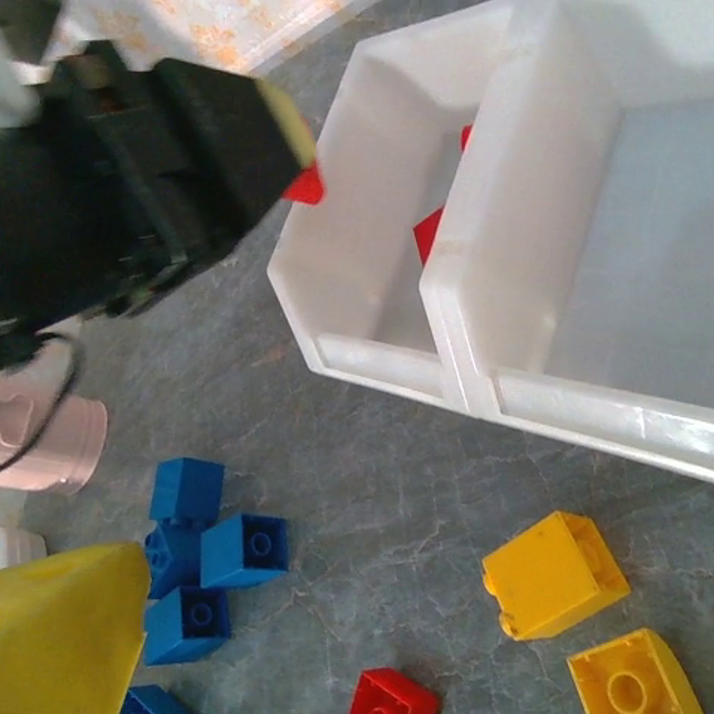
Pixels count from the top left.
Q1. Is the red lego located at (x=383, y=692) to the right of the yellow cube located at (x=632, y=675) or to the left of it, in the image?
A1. left

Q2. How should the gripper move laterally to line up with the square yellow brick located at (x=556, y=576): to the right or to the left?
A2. right

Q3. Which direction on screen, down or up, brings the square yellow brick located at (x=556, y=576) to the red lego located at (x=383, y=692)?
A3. down

